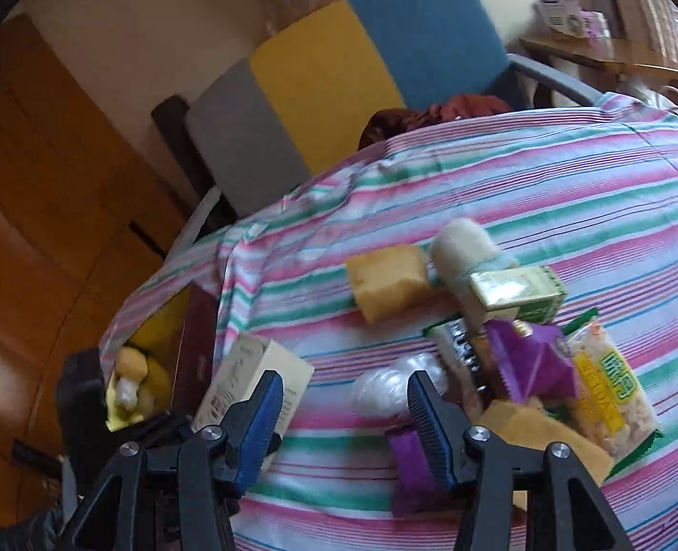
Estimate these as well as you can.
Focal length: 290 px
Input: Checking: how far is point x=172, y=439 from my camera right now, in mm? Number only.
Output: 178
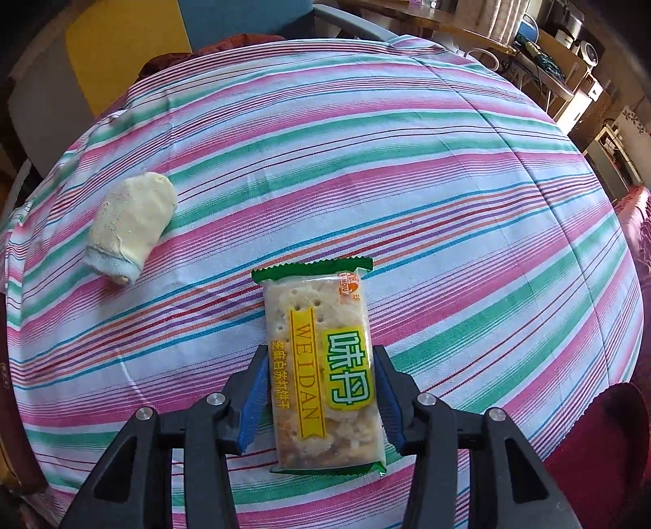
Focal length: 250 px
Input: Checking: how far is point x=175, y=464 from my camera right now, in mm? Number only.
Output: 101
